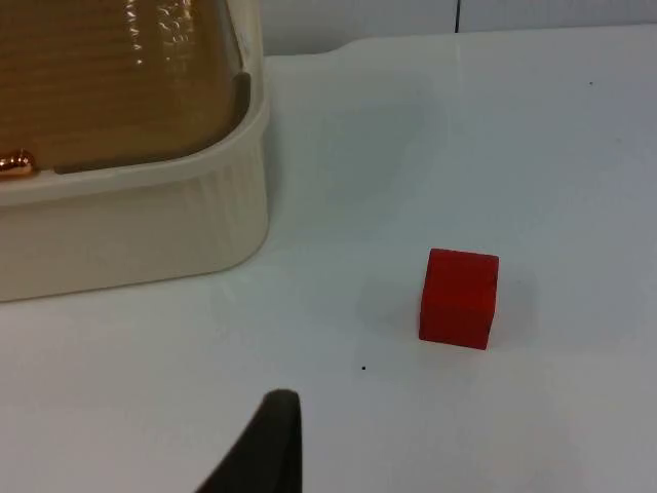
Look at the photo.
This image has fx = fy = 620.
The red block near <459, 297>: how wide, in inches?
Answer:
Around 1.9 in.
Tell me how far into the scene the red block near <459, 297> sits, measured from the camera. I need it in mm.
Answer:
Around 417 mm.
